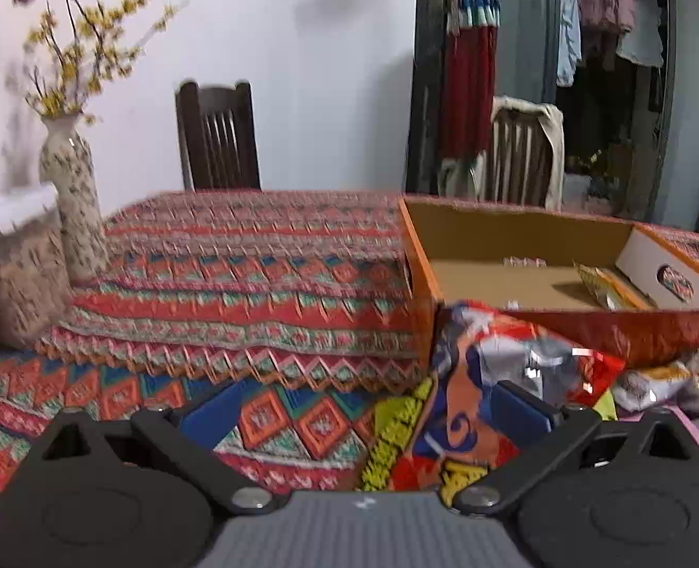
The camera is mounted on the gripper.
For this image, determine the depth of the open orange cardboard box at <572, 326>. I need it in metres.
It's 0.219 metres away.
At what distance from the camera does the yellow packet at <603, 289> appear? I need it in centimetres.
About 35.0 centimetres from the camera.
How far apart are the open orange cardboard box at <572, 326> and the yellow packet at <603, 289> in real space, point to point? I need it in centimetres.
About 18.3 centimetres.
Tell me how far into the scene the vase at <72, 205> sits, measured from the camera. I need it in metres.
The vase at <72, 205> sits about 0.341 metres away.
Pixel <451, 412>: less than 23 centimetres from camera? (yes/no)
yes
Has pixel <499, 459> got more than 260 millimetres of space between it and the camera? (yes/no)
no
